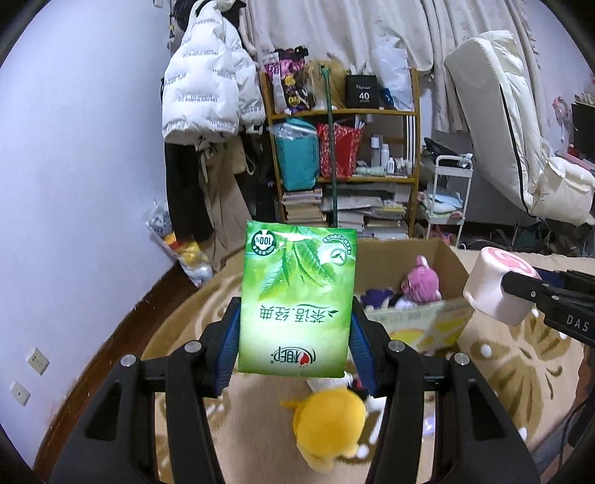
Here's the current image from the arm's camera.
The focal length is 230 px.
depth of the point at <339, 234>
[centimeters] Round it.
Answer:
Estimated at 10 centimeters.
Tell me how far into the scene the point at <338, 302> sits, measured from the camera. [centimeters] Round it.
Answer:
10 centimeters, roughly.
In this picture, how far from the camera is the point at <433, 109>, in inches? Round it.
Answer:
It's roughly 38 inches from the lens.
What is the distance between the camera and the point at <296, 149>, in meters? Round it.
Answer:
Maybe 0.94 meters.
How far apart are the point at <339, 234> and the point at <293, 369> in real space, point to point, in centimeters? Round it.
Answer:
My estimate is 7 centimeters.
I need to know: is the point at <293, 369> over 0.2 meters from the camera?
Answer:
No.
